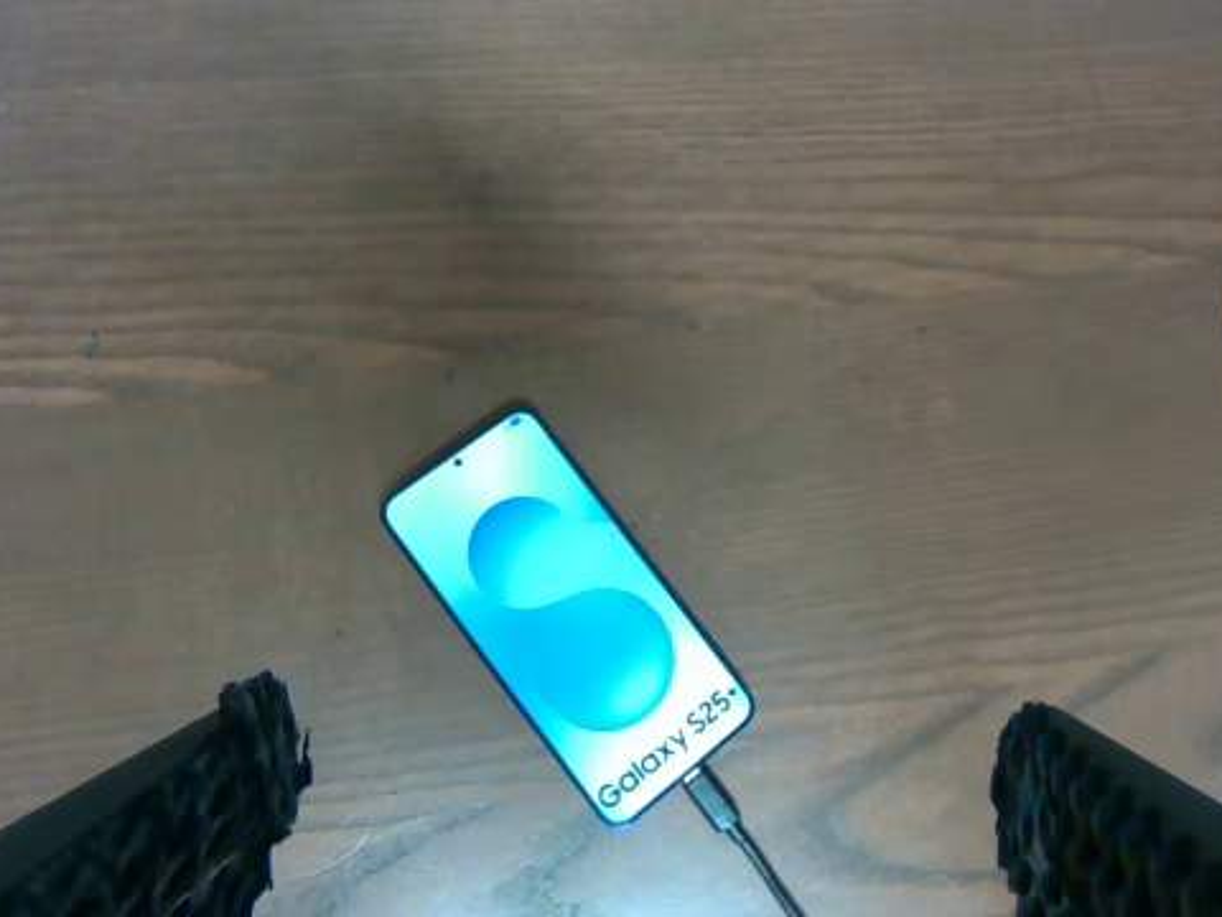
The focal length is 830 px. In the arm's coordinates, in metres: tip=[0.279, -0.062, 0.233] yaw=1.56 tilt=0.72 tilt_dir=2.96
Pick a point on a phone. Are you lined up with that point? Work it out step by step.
Phone: pixel (609, 666)
Going straight down, the gripper lands at: (553, 697)
Error right in the picture: about 0.021 m
Error up in the picture: about 0.011 m
Picture right, in the arm's axes = (cos(yaw), sin(yaw)) = (cos(1.56), sin(1.56)) = (0.011, 1.000)
Picture up, in the arm's axes = (-sin(yaw), cos(yaw)) = (-1.000, 0.011)
Move = error right * picture right + error up * picture up = 0.021 * (0.011, 1.000) + 0.011 * (-1.000, 0.011) = (-0.011, 0.021) m
New position = tip + move = (0.279, -0.062) + (-0.011, 0.021) = (0.268, -0.041) m
Distance to move = sqrt((-0.011)^2 + 0.021^2) = 0.024 m
Lined up (within 0.02 m)? 0.024 >= 0.02, so no
